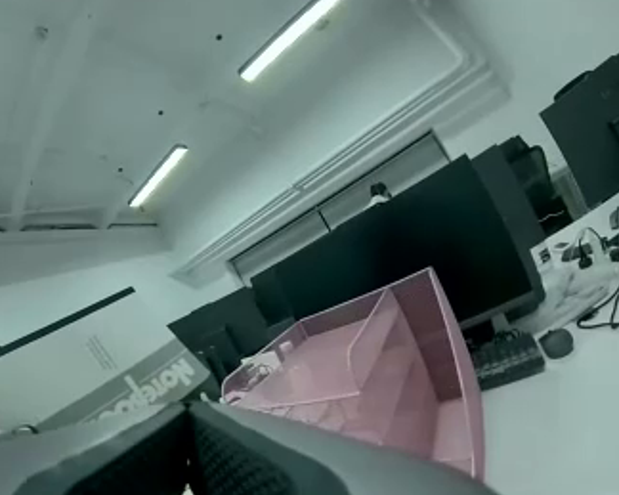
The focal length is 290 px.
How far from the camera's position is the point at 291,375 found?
21.65 inches

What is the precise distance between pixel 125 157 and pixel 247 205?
1772 mm

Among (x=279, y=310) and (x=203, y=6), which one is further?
(x=203, y=6)

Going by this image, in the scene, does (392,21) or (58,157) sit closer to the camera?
(58,157)

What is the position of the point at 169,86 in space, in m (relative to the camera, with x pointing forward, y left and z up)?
(2.528, 1.339, 1.716)

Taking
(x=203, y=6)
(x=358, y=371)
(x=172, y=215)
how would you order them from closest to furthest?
(x=358, y=371)
(x=203, y=6)
(x=172, y=215)

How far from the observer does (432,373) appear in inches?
22.97

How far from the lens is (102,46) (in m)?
1.64

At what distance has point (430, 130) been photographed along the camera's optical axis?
11.421 ft

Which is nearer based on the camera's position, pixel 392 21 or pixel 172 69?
pixel 172 69

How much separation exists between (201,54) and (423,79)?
7.729 feet

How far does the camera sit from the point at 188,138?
10.947ft

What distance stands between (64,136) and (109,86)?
2.424 feet

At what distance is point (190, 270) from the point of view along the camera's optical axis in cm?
440.6

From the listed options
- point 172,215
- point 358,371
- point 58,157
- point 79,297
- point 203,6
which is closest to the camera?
point 358,371

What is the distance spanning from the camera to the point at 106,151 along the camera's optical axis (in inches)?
105.02

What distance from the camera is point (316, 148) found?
11.640ft

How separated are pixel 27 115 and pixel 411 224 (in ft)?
9.72

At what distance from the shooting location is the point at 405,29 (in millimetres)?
2955

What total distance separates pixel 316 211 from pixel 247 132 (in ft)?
4.64

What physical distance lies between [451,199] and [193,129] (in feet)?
11.25

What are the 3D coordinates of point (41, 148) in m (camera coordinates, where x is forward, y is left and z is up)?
(1.851, 2.446, 1.009)

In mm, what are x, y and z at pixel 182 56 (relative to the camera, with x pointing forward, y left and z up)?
(2298, 1079, 1878)
